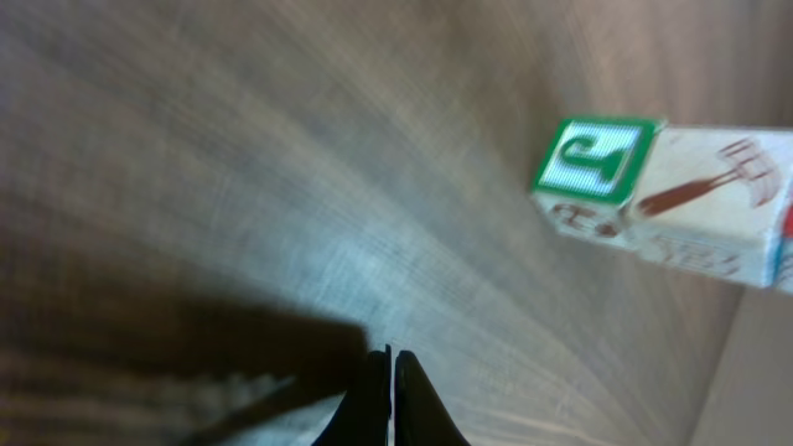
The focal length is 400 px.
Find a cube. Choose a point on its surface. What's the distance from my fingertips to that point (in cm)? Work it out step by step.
Where the fingertips would meet: at (391, 369), depth ~ 9.5 cm
Cube: at (582, 191), depth ~ 11.8 cm
Ahead = object depth - fingertip depth = 11.8 - 9.5 = 2.3 cm
Right of the fingertips ~ 5.6 cm
Down from the fingertips ~ -4.4 cm
Distance = sqrt(ahead**2 + right**2 + down**2) = sqrt(2.3**2 + 5.6**2 + (-4.4)**2) = 7.5 cm
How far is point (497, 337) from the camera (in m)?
0.138
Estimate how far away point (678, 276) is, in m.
0.303
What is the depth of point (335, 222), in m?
0.082
